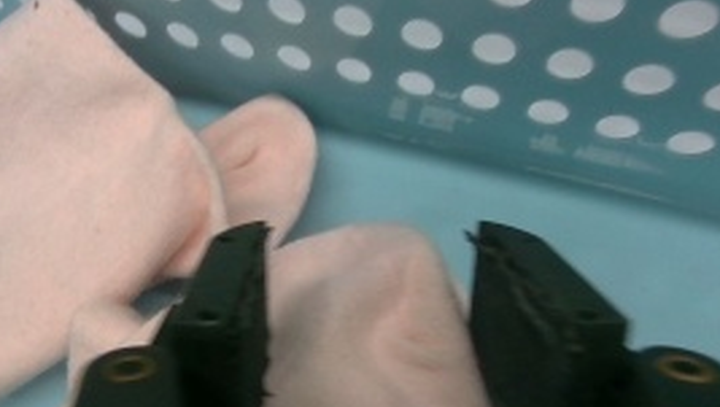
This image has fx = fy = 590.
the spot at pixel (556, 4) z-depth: 108 millimeters
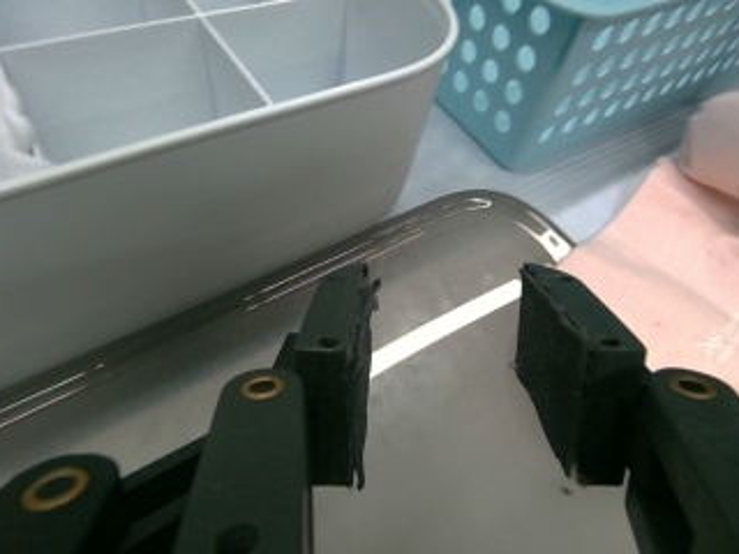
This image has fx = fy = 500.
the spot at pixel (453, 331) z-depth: 177 millimeters
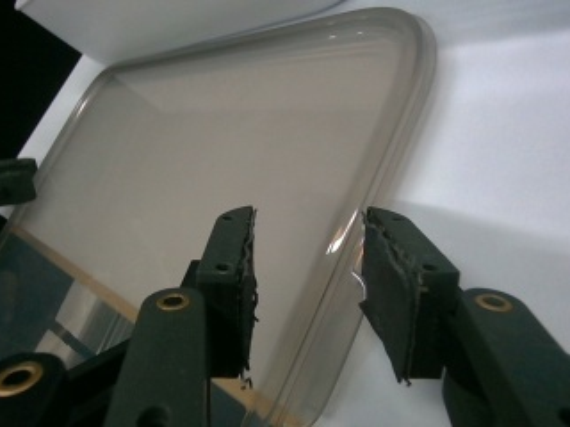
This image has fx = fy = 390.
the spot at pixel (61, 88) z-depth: 424 millimeters
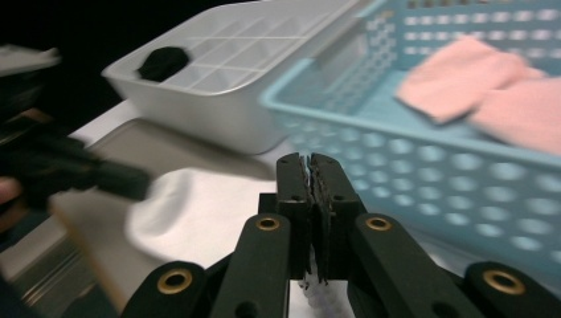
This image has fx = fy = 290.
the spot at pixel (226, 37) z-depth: 432 millimeters
